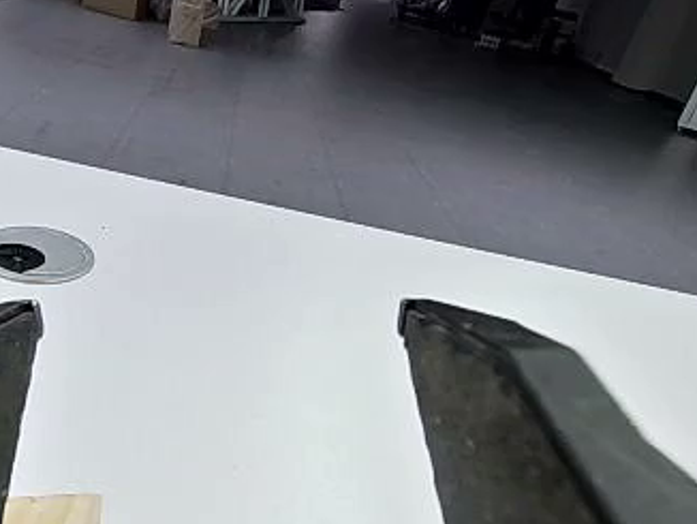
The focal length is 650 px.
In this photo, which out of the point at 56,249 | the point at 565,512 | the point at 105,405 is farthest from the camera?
the point at 56,249

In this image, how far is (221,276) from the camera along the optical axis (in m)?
0.34

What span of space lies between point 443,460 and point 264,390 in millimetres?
189

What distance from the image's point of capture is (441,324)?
92 mm

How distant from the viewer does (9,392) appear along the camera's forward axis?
3.27 inches

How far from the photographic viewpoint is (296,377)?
0.28 meters

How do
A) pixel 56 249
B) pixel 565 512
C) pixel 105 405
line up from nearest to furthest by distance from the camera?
1. pixel 565 512
2. pixel 105 405
3. pixel 56 249

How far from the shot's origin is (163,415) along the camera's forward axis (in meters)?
0.24

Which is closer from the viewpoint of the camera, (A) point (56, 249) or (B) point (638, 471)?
(B) point (638, 471)

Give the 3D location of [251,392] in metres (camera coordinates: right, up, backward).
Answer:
(-0.040, -0.055, -0.267)

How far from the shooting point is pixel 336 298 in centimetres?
35.7

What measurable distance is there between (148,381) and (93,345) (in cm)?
3.2

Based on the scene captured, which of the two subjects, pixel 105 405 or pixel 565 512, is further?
pixel 105 405

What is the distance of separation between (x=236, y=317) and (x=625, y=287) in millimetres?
293

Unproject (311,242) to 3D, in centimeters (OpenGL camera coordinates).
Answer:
(-2.4, 1.2, -40.7)

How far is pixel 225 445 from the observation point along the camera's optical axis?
0.772ft

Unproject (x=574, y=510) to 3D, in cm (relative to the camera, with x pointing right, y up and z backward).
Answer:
(2.0, -2.2, -6.2)

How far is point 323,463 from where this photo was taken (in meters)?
0.24

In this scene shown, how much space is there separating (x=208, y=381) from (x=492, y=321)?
19.3cm

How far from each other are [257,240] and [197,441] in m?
0.18

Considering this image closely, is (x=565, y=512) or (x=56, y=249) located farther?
(x=56, y=249)

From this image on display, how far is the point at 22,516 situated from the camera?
15.5cm

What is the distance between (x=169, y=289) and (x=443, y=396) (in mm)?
247
